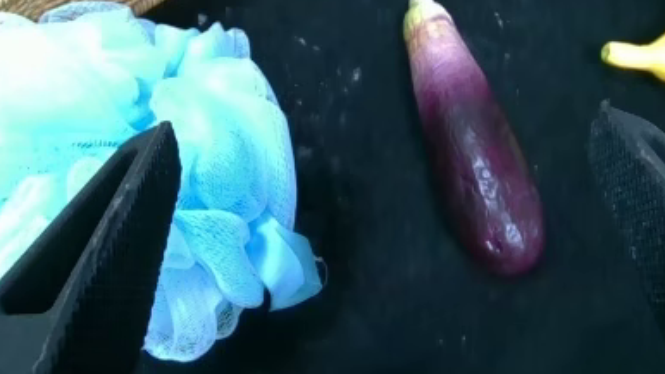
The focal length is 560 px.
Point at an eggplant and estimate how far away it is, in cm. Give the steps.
Position in the image: (478, 161)
Edges: (427, 145), (503, 115)
Apparent size = √((503 - 427)² + (145 - 115)²) = 82 px
Real size ≈ 3.9 cm
Depth = focal length × real size / apparent size = 560 × 3.9 / 82 = 26.6 cm
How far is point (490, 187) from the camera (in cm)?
25.9
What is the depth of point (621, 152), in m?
0.11
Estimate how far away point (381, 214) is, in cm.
28.1
